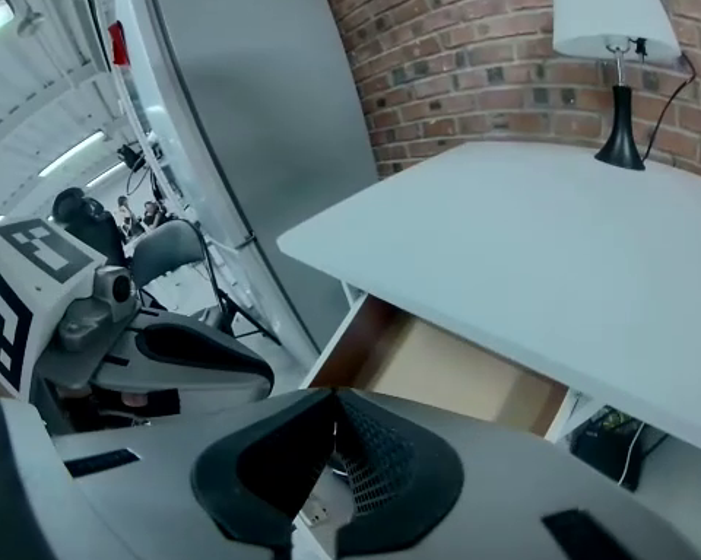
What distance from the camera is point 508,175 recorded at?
0.24 meters

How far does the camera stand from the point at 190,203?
25.23 inches

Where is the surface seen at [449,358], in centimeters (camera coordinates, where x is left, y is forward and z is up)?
(-14.7, 30.4, -11.6)

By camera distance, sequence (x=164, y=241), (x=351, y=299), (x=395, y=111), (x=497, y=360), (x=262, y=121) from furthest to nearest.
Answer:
(x=164, y=241), (x=395, y=111), (x=262, y=121), (x=351, y=299), (x=497, y=360)

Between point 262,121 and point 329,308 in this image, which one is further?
point 329,308

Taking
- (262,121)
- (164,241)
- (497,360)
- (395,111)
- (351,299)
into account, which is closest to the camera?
(497,360)

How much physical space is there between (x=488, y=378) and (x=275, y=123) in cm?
64.9

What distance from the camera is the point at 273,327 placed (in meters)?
0.87

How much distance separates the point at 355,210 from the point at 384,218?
0.05 meters

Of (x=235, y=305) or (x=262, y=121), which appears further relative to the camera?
(x=235, y=305)

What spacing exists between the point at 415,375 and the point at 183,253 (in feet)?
2.77

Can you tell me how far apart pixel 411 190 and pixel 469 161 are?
0.17 m

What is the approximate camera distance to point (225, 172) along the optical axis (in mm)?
407

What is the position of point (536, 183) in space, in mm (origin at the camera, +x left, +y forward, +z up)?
(-227, 211, 117)

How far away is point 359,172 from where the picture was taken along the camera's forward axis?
0.66m

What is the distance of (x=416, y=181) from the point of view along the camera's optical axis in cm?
30.4

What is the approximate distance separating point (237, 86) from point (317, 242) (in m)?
0.46

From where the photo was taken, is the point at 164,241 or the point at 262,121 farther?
the point at 164,241

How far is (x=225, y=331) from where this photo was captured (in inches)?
28.08

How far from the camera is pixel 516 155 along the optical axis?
333 millimetres

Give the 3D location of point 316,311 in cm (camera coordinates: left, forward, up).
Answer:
(11.0, 70.0, -10.2)

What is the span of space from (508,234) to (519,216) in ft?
0.09

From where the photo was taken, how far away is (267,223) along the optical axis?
0.51 m
